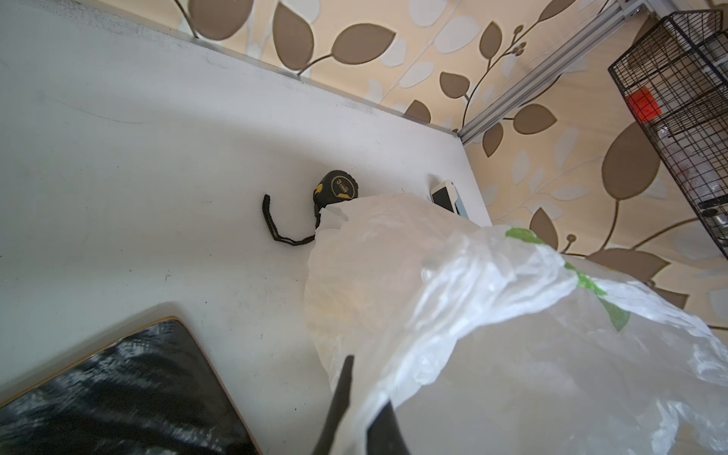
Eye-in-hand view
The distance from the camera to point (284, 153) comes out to 37.8 cm.
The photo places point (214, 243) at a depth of 28.2 cm.
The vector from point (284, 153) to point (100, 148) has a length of 19.5 cm.
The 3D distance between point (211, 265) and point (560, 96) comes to 77.5 cm.
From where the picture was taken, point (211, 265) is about 27.3 cm away.
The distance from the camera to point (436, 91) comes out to 59.7 cm.
